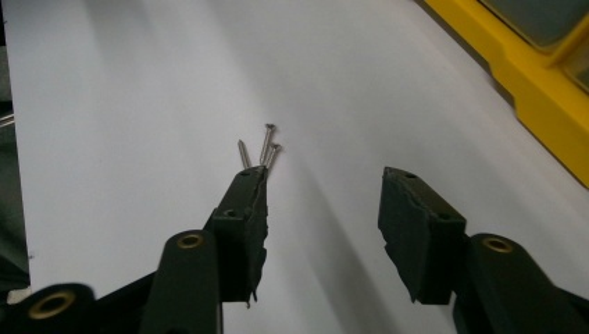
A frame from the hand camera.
Length of the straight line joining point (171, 308) and the screws seen at (267, 139)?
[A] 7.1 cm
[B] 13.1 cm
[C] 3.8 cm
Answer: [B] 13.1 cm
Point (261, 212) vs point (177, 170): is the first one nearer the camera?
[A] No
[B] Yes
Answer: [B] Yes
Give me the range from the camera to the screws seen at (267, 139).
[A] 17.5 cm
[B] 57.0 cm
[C] 31.6 cm
Answer: [A] 17.5 cm
Is the camera more than 38 cm away from point (296, 95)?
[A] No
[B] Yes
Answer: [A] No
Which is the closer of the two, point (357, 39) or point (143, 269)?
[A] point (143, 269)
[B] point (357, 39)
Answer: [A] point (143, 269)
Give the depth of point (171, 308) relative to the camera.
[A] 2.6 cm
[B] 1.3 cm
[C] 5.0 cm
Answer: [C] 5.0 cm
How far is it from point (357, 39) over to point (177, 170)?
[A] 14.5 cm
[B] 27.1 cm
Answer: [A] 14.5 cm
Give me the depth of point (356, 192).
[A] 15.7 cm
[B] 8.6 cm
Answer: [A] 15.7 cm
